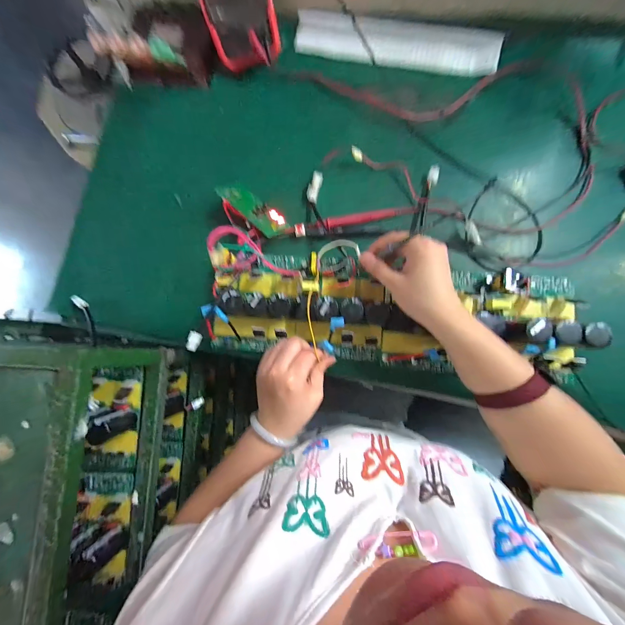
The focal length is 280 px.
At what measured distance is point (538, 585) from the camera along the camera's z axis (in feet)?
0.620

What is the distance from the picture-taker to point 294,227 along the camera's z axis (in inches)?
15.76

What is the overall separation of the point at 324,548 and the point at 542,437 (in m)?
0.231

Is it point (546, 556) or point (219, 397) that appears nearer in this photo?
point (546, 556)

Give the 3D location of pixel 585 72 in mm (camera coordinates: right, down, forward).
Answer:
(367, -322, 375)

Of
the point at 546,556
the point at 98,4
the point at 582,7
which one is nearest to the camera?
the point at 546,556

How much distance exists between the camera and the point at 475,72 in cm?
40.7

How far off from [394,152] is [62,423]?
1.707 feet

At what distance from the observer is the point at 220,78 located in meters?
0.441

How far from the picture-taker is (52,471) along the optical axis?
25.0 cm

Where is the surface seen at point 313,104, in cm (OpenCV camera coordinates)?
(0.2, -33.5, 44.5)

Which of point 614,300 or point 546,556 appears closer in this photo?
point 546,556

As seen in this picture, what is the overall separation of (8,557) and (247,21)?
681 millimetres

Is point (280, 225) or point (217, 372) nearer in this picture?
point (280, 225)

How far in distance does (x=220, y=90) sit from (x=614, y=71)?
554 mm

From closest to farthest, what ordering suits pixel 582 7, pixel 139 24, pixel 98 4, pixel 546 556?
pixel 546 556 → pixel 582 7 → pixel 139 24 → pixel 98 4

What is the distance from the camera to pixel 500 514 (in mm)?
233

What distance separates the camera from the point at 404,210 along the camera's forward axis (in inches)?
15.60

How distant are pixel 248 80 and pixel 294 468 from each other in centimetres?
56.2

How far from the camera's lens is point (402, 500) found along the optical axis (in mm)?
258

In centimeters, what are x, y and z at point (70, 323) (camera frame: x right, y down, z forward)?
(-38.0, 1.7, 43.2)

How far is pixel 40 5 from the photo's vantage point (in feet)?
4.980

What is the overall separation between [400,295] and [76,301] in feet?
1.536
